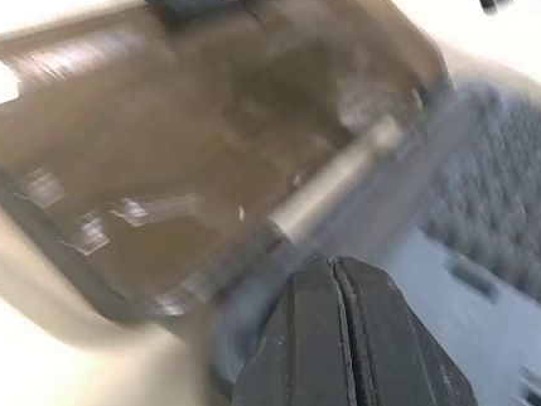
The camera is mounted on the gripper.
What depth does the camera see pixel <322, 208> at?

Roughly 16.0 cm.

am i right that pixel <517, 126> is further from camera than pixel <482, 294>

Yep.

Measure pixel <173, 20> to pixel <230, 333>, straight line.

Roughly 11.9 cm.

depth check: pixel <376, 35> vs pixel <230, 333>, which is farther

Pixel <376, 35>.

Estimate the true distance between pixel <322, 208> and pixel <517, 126>.

Roughly 12.6 cm.

Is pixel <173, 20> farther from the camera than pixel <10, 276>, or is it the other way around?

Pixel <173, 20>.

What's the distance between pixel <482, 294> and pixel <376, 35>?

Roughly 12.6 cm.

